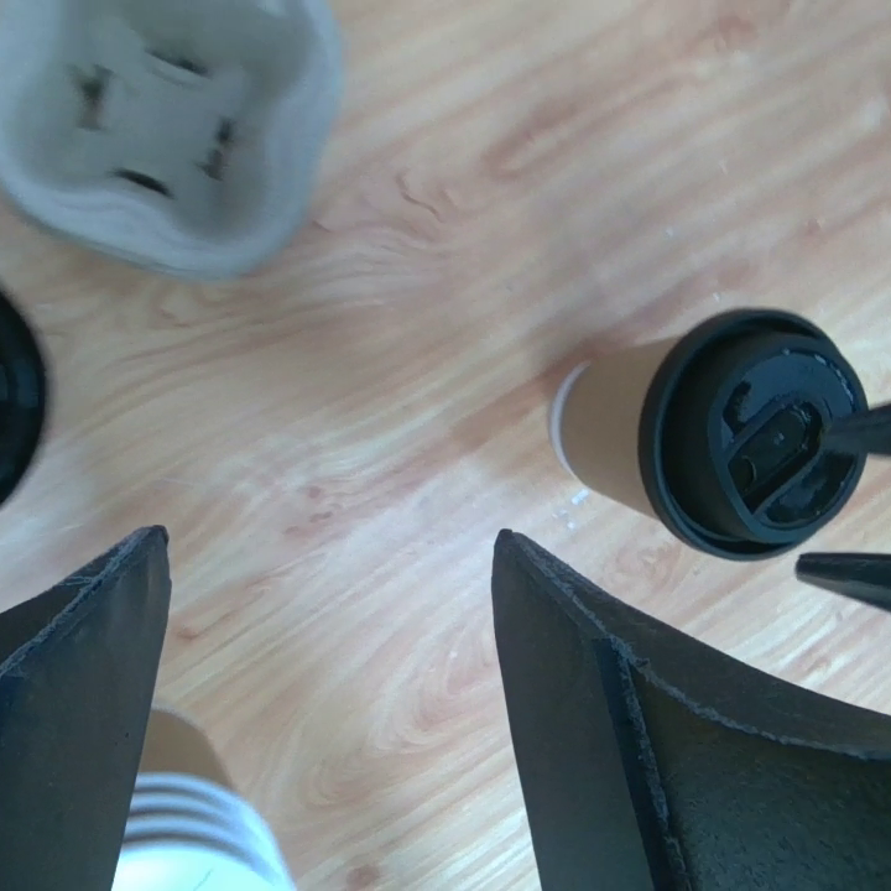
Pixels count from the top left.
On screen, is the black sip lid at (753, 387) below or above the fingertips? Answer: Above
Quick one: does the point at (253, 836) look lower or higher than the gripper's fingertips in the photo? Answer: Lower
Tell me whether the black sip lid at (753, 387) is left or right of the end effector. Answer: right
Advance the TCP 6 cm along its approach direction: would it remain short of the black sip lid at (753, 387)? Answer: Yes
